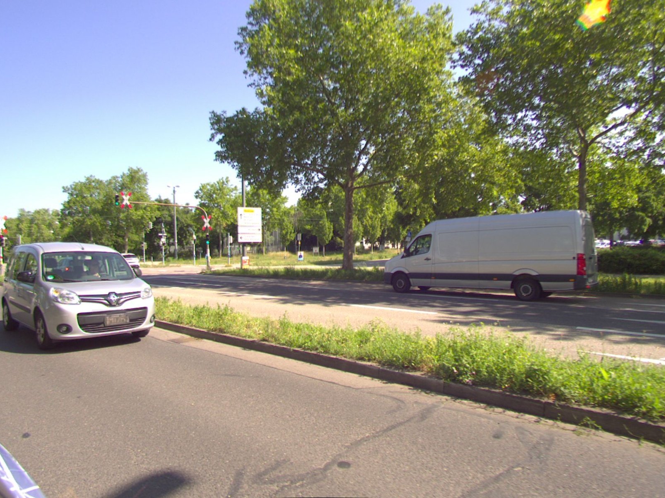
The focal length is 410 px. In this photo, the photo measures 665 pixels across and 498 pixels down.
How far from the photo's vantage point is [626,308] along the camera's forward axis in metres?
11.7

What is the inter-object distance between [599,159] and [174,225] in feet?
195

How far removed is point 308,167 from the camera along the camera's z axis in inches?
1045

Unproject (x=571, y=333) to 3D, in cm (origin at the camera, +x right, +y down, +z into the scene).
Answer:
(452, 156, 795)

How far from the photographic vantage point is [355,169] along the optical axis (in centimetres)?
2402

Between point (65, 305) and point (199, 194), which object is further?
point (199, 194)

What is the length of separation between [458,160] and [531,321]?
1225 cm

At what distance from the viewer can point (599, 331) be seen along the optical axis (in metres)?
8.24

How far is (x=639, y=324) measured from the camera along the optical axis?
9.28 m

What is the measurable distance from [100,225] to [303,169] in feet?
171

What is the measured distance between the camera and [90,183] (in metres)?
70.5

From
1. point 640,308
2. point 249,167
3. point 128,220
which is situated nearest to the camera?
point 640,308

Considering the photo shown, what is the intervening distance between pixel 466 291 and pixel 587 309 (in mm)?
3343

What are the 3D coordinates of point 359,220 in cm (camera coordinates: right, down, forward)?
(503, -528, 7867)

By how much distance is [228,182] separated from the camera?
67.7 m

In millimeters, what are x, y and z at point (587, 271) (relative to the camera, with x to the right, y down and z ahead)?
(6858, 577, 11298)

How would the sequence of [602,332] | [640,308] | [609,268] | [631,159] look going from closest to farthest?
[602,332], [609,268], [640,308], [631,159]

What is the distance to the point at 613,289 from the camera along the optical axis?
1093 cm

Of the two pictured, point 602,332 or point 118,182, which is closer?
point 602,332

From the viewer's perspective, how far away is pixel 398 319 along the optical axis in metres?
9.94

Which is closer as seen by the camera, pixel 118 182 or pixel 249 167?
pixel 249 167

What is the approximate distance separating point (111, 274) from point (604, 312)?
39.5ft

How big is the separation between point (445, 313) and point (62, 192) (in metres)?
76.4
